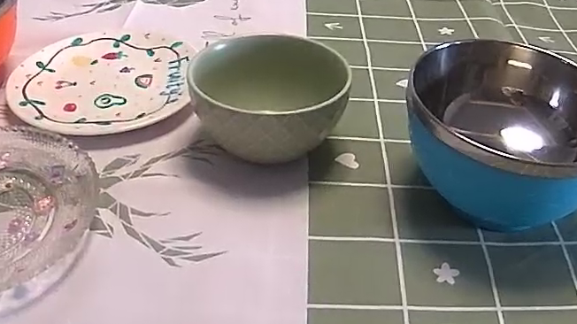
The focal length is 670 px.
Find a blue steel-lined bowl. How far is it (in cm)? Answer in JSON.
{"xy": [516, 134], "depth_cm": 36.1}
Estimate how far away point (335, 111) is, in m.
0.370
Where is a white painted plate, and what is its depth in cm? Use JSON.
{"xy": [93, 82], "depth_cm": 48.2}
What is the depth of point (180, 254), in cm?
34.8
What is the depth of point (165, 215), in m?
0.372
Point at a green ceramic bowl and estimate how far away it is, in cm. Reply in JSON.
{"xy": [270, 82], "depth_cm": 43.3}
